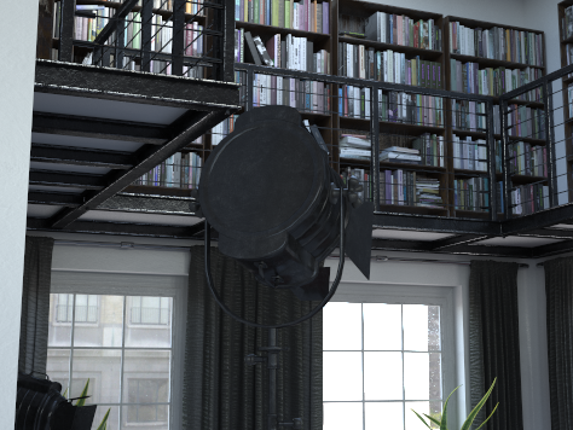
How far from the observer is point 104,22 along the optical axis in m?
6.73

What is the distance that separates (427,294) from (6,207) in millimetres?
5998

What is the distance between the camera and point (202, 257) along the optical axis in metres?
6.92

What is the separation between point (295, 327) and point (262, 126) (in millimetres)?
4680

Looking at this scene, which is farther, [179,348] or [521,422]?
[521,422]

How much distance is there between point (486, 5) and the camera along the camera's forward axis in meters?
8.23

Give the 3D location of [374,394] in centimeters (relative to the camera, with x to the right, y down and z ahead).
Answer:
(61, 124, 750)

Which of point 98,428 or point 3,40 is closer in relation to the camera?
point 3,40

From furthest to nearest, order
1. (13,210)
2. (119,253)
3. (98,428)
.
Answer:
1. (119,253)
2. (98,428)
3. (13,210)

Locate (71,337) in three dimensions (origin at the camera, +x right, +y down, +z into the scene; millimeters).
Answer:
(-1317, 752, 6746)

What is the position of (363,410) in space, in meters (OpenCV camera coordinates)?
(0.53, 1.34, 7.43)

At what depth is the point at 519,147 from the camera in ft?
25.6

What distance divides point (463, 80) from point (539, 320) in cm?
188

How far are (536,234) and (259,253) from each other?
4.86m

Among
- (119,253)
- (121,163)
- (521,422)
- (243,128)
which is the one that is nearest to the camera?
(243,128)

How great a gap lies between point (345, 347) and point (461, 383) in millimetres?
913

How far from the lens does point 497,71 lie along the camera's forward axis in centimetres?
783

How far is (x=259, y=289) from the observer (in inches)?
276

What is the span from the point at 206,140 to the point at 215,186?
178 inches

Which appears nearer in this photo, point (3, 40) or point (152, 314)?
point (3, 40)

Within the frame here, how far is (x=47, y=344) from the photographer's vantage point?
6519mm

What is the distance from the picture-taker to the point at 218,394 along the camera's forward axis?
22.4 ft

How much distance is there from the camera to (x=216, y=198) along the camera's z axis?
8.02 ft
